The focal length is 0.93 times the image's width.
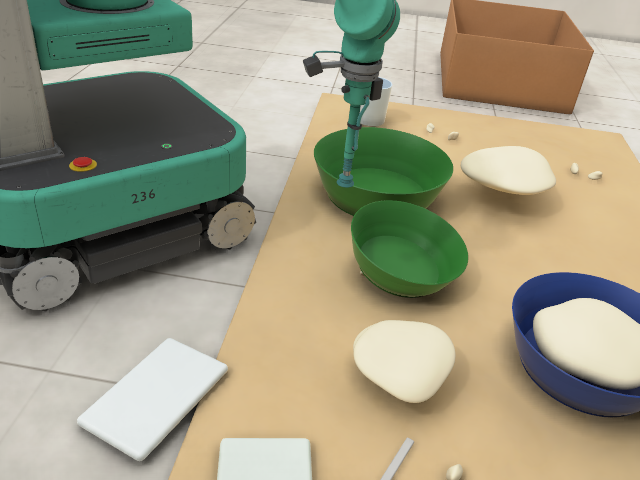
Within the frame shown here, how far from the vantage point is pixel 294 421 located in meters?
0.977

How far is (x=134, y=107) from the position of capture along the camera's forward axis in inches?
52.10

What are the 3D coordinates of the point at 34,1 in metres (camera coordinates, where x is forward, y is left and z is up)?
(1.108, 0.531, 0.444)

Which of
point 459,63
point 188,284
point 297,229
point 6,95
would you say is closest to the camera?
point 6,95

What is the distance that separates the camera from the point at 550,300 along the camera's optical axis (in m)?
1.216

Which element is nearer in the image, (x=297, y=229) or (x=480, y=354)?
(x=480, y=354)

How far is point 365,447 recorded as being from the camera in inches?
37.32

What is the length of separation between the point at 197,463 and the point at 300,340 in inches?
12.18

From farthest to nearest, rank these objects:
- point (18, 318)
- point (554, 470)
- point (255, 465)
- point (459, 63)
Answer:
1. point (459, 63)
2. point (18, 318)
3. point (554, 470)
4. point (255, 465)

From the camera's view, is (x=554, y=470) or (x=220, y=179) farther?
(x=220, y=179)

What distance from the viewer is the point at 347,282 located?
1.281m

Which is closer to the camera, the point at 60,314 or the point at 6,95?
the point at 6,95

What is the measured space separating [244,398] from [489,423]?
16.39 inches

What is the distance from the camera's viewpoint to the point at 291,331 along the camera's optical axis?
3.760 ft

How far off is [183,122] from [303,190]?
16.00 inches

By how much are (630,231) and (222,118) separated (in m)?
1.078

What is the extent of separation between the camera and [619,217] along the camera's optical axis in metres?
1.603

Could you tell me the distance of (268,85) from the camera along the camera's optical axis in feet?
7.193

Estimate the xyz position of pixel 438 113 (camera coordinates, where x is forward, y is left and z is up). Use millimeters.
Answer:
(2081, -414, 442)

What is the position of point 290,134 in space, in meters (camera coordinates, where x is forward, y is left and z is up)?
(1.874, 0.093, 0.332)

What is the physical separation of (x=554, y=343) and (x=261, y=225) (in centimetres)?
71.9

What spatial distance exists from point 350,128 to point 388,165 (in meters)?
0.675

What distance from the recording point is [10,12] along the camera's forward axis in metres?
0.952
